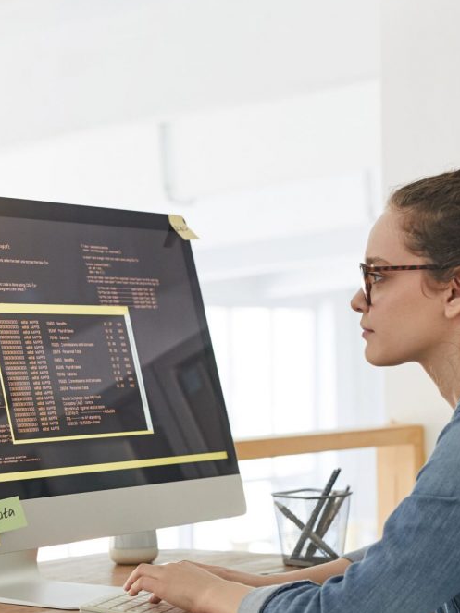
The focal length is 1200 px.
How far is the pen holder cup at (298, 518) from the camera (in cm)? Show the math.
Opposite edges: (271, 496), (351, 496)
True size ~ 11.4 cm
Size in the image = 351 - 271 = 80 px
Depth = focal length * true size / size in the image = 1200 * 11.4 / 80 = 171.0 cm
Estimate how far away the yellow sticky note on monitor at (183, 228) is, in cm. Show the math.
Opposite edges: (170, 214), (192, 241)
True size ~ 5.2 cm
Size in the image = sqrt((192 - 170)**2 + (241 - 214)**2) = 35 px
Depth = focal length * true size / size in the image = 1200 * 5.2 / 35 = 178.3 cm
